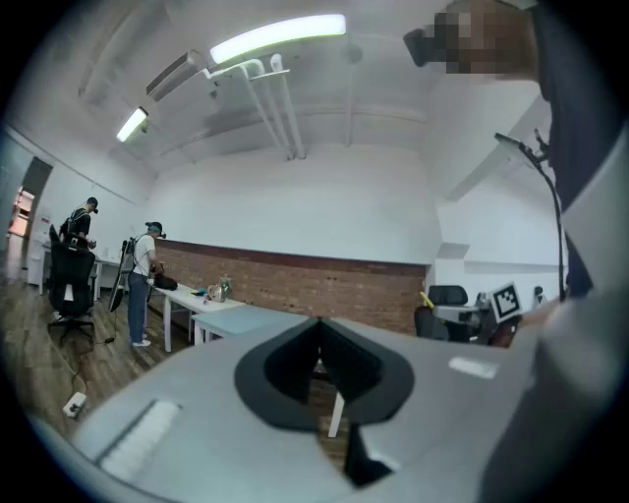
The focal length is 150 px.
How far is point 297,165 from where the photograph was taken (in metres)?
1.83

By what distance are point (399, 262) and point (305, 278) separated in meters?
1.08

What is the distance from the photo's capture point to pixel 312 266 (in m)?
1.66

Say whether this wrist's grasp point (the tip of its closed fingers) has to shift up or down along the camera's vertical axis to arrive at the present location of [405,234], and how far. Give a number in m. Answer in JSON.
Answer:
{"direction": "up", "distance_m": 0.210}

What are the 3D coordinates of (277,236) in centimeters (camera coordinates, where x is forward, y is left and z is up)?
(163.8, 41.7, 14.0)

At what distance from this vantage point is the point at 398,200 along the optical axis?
155.5 centimetres

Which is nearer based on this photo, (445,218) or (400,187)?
(445,218)

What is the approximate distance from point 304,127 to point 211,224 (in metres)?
1.82

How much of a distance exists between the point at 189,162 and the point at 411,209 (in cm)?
390.6

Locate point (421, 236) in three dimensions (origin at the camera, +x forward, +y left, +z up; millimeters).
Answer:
(1437, -1168, 138)

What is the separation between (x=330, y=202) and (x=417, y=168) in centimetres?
130.9

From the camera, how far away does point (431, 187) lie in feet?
4.83

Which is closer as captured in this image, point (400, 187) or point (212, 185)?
point (400, 187)

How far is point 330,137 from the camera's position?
5.826ft

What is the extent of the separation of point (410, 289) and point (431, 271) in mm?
307

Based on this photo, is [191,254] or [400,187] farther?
[191,254]

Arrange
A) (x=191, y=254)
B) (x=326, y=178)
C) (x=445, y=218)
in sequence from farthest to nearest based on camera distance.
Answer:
(x=191, y=254) > (x=326, y=178) > (x=445, y=218)

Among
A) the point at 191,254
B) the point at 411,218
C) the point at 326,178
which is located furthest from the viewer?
the point at 191,254

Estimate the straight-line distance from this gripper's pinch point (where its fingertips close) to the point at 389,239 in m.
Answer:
1.58

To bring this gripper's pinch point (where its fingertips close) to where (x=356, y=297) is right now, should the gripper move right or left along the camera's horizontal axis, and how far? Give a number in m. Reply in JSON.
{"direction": "right", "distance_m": 0.436}

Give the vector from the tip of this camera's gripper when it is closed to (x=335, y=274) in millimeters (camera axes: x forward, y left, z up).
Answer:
(1497, -219, -230)

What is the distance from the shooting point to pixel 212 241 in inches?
68.96

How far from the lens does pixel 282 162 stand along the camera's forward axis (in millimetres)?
1870

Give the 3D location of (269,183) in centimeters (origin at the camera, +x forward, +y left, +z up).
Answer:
(181.6, 58.9, 85.9)

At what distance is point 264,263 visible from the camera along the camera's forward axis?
1.73 m

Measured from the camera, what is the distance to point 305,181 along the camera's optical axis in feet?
5.75

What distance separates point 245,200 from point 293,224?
0.78m
